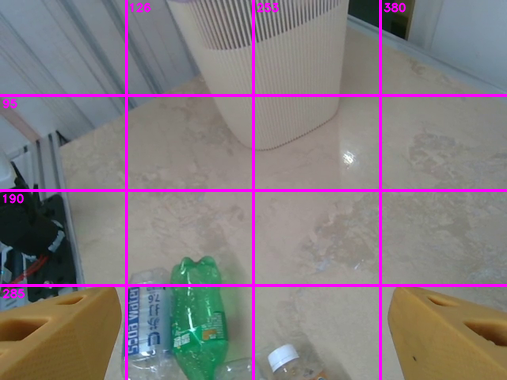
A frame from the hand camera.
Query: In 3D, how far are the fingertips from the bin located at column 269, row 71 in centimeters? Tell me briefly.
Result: Around 38.0 centimeters, I'd say.
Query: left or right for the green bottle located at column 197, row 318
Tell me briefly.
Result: Left, I think.
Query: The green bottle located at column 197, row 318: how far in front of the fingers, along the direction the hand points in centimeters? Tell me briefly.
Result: The green bottle located at column 197, row 318 is 17.2 centimeters ahead.
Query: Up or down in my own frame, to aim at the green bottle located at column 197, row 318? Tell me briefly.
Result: The gripper should go down.
